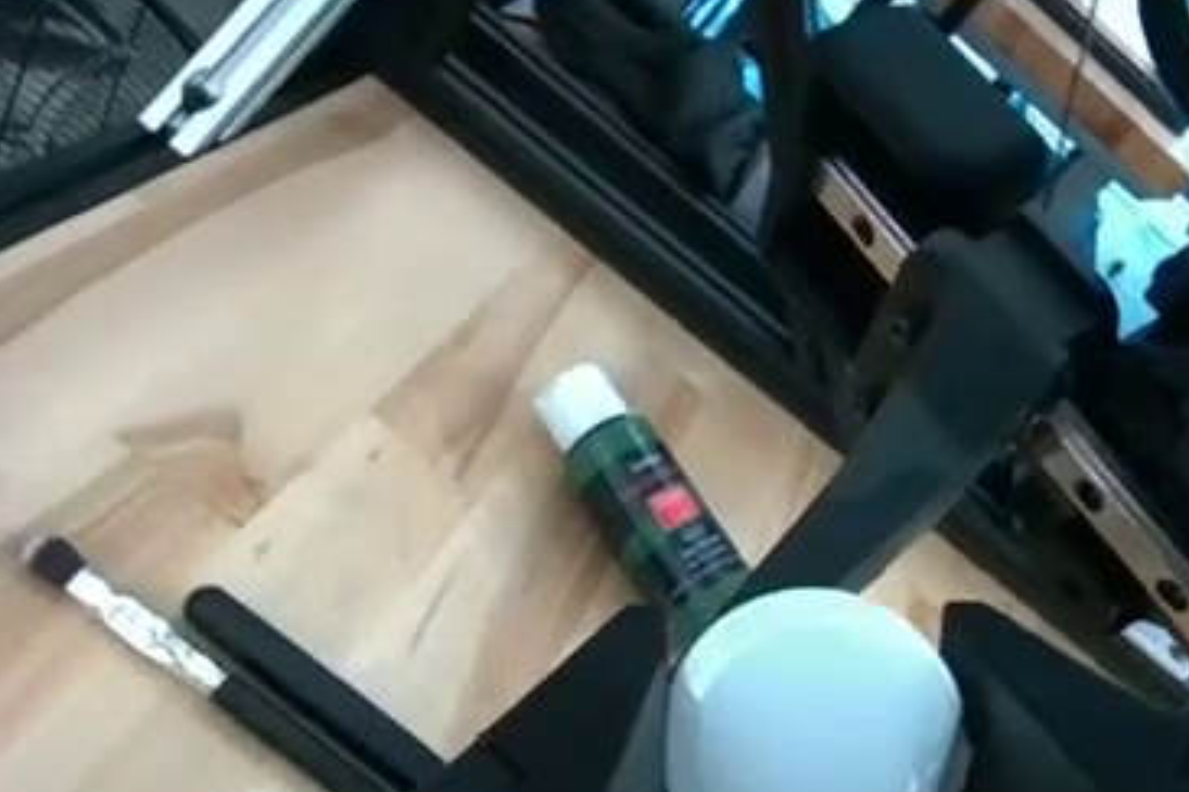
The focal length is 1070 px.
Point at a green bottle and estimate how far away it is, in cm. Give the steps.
Position in the image: (646, 506)
Endpoints: (597, 527), (680, 469)
Apparent size = √((680 - 597)² + (527 - 469)²) = 101 px
Actual size ≈ 3.3 cm
Distance = focal length × actual size / apparent size = 1070 × 3.3 / 101 = 35.0 cm
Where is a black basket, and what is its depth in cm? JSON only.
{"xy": [37, 47], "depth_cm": 81.8}
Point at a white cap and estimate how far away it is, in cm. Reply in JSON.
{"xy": [812, 721], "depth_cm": 8.9}
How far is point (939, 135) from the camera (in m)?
0.164
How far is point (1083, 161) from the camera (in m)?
1.367
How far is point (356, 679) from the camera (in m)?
0.272
